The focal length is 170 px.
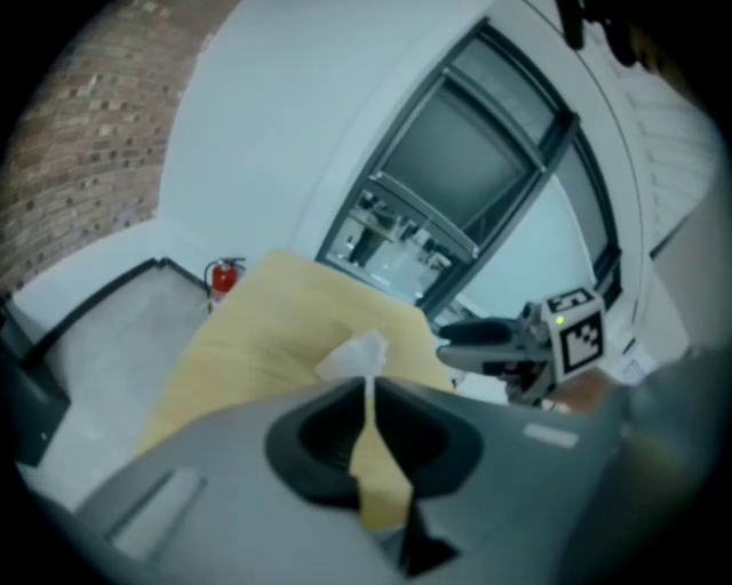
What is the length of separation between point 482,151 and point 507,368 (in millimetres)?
1373

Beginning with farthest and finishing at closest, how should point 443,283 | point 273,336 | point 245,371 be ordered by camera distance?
1. point 443,283
2. point 273,336
3. point 245,371

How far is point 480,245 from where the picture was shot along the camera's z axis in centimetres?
101.2

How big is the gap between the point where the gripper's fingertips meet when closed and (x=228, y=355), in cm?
24.2

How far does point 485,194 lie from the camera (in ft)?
3.31

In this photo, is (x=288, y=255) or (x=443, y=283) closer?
(x=288, y=255)

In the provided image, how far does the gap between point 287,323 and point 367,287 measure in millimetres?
342

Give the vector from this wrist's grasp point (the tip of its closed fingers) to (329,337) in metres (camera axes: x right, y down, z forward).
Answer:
(-0.089, 0.042, 0.243)

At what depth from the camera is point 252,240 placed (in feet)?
2.42

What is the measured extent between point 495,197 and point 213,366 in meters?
1.62

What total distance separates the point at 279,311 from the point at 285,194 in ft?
1.89

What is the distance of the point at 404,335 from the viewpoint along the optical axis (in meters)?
0.51

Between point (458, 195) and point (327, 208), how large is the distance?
0.96 m

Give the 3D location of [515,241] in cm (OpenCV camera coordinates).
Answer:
(112.9, -39.3, 106.1)

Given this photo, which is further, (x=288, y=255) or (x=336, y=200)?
(x=336, y=200)

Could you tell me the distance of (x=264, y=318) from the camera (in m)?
0.29

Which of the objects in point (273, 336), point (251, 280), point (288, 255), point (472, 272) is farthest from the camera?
point (472, 272)

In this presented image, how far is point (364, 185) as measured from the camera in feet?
2.81

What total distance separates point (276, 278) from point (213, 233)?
74.5cm

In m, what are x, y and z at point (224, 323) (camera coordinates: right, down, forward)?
(-0.240, 0.053, 0.237)

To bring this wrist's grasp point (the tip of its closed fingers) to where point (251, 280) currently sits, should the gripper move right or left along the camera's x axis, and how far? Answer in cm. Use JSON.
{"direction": "left", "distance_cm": 26.7}

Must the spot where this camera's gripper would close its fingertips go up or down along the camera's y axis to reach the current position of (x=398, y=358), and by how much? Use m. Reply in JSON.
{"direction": "down", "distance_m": 0.115}

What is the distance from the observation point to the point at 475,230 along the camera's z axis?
3.654ft

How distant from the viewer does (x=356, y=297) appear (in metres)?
0.52

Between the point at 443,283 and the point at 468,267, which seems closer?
the point at 468,267

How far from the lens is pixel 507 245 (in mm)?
1080

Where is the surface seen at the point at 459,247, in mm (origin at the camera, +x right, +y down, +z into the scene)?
(578, -289, 1005)
